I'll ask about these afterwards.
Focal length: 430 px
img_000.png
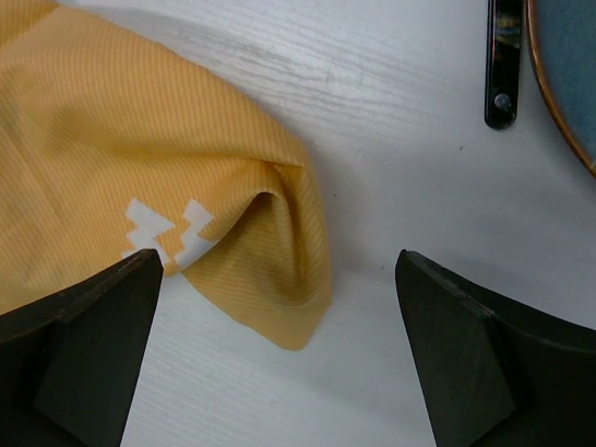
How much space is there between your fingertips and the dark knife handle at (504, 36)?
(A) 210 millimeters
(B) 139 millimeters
B
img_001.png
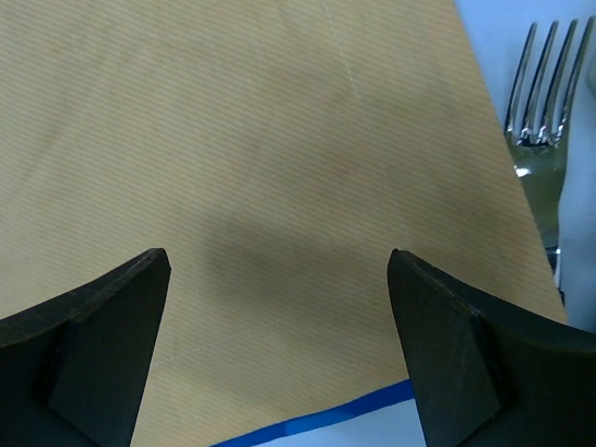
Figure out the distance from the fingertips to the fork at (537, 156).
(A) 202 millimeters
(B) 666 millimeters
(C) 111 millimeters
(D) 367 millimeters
C
